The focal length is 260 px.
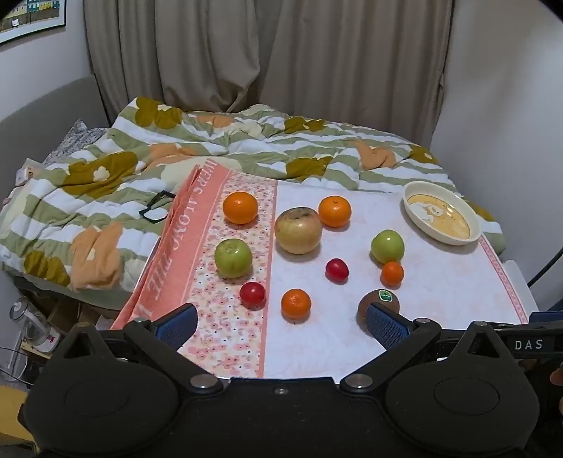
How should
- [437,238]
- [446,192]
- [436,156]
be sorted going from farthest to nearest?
[436,156], [446,192], [437,238]

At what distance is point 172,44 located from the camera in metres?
1.026

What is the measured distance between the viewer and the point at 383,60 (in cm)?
116.3

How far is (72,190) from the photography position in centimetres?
70.3

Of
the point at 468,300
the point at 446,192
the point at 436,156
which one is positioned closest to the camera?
the point at 468,300

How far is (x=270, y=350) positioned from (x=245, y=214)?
22.4 cm

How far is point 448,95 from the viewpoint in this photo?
1.099 metres

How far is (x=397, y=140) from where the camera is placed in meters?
1.197

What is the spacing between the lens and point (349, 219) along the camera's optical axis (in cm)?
45.1

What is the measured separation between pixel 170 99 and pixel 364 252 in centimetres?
145.0

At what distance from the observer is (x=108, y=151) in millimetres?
882

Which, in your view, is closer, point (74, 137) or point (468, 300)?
point (468, 300)

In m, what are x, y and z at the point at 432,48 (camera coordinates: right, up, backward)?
(0.890, 1.159, -1.025)

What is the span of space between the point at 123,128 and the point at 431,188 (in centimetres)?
119.8

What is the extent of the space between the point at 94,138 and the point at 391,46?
5.381 feet

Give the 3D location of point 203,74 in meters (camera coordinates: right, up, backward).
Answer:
(-0.433, 0.947, -1.191)

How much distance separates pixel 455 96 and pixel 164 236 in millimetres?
1548

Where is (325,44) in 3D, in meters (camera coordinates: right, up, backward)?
(0.244, 1.121, -1.139)

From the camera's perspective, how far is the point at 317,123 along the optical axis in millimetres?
1266

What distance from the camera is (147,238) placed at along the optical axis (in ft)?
2.163

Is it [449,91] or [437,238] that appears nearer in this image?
[437,238]

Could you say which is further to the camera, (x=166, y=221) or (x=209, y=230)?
(x=209, y=230)

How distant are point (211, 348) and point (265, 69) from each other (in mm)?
1484
